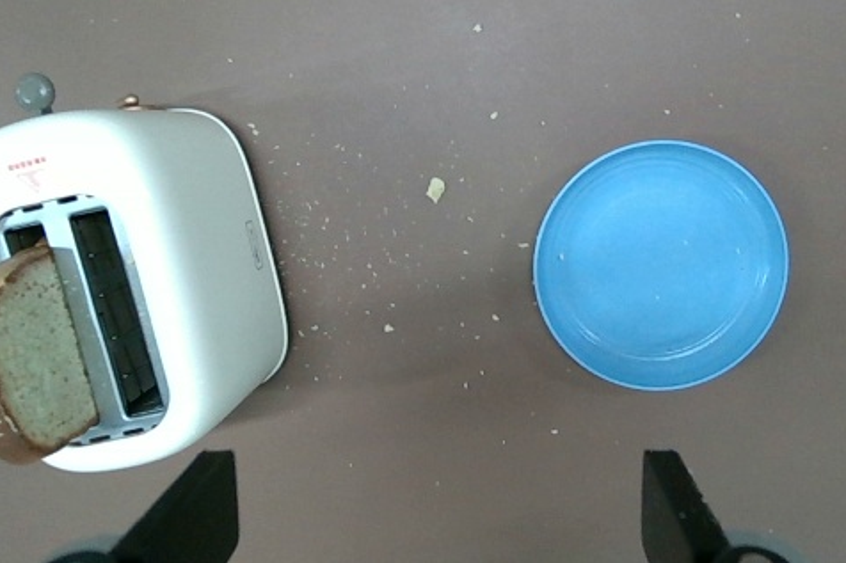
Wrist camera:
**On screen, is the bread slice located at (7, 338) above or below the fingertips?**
Above

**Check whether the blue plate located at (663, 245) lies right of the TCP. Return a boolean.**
True

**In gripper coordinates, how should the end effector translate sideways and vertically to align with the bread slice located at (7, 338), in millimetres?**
240 to the left and 25 down

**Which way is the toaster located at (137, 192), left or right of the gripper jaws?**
left

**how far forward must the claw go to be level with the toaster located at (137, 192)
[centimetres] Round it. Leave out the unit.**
24

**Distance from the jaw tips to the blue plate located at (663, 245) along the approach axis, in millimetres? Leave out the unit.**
388

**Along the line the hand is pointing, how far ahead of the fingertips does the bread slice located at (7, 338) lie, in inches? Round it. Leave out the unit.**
8

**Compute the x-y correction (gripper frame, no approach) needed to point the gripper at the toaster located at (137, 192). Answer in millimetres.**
195 to the left and 48 up

